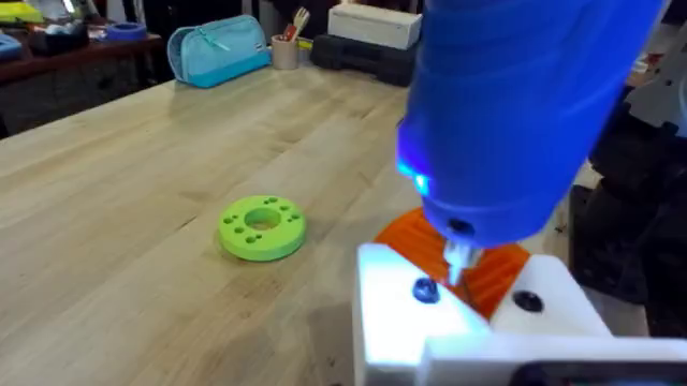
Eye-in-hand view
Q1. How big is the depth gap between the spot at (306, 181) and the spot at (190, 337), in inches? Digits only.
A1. 7.5

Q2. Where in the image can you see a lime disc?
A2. (262, 227)

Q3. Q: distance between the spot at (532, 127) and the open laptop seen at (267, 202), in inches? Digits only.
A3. open laptop not found

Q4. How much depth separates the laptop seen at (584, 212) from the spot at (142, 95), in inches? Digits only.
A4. can't see any laptop

